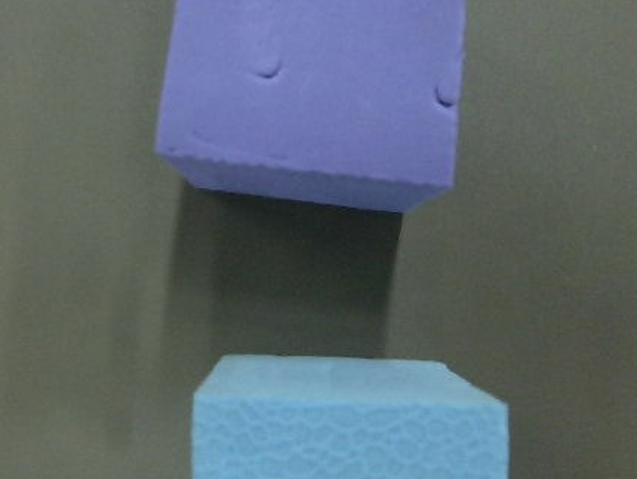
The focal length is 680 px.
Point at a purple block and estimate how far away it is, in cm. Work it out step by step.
Location: (314, 46)
Edge pixels: (172, 36), (461, 66)
Size in pixels = sqrt((461 - 172)^2 + (66 - 36)^2) = 291 px
Actual size ≈ 6.0 cm
Distance = focal length * actual size / size in pixels = 680 * 6.0 / 291 = 14.0 cm
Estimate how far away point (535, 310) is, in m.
0.190
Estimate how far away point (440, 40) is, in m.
0.141
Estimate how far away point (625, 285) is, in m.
0.189
